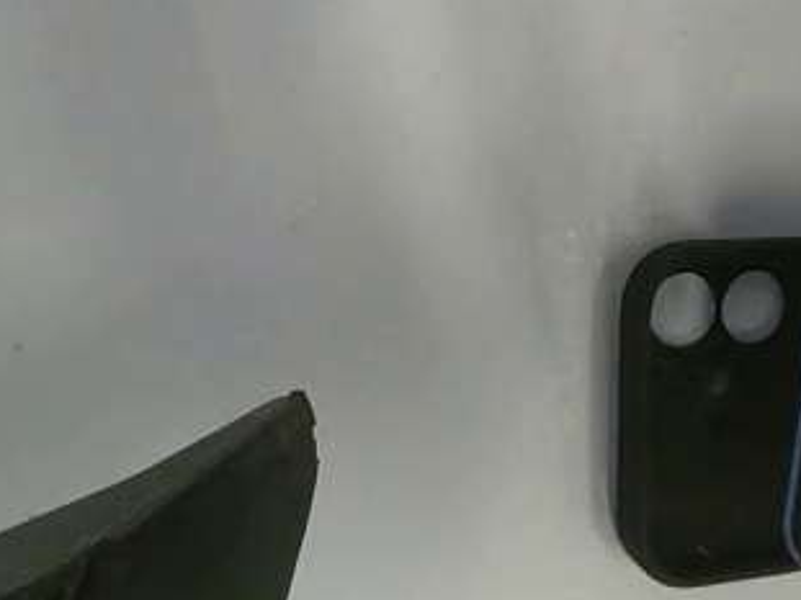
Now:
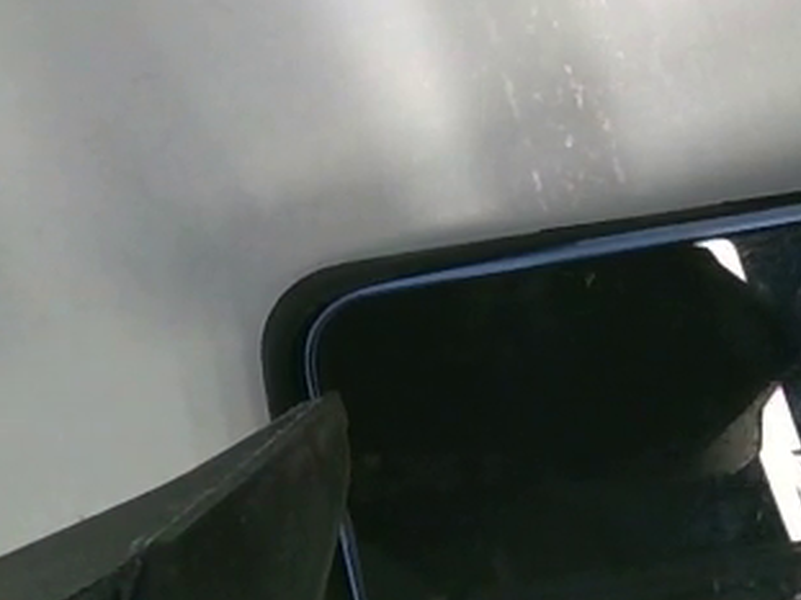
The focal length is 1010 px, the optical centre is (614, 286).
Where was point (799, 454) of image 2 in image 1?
moved
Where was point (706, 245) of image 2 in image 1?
moved
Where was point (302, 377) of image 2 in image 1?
moved
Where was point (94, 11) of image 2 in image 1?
[412, 21]
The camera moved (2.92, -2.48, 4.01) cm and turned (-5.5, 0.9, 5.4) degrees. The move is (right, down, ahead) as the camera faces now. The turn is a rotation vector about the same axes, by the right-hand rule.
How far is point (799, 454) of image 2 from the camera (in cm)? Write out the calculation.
In image 1: it moved, so can't triangulate
Depth ~ 17.6 cm
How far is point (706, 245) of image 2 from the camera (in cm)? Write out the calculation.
In image 1: it moved, so can't triangulate
Depth ~ 16.7 cm
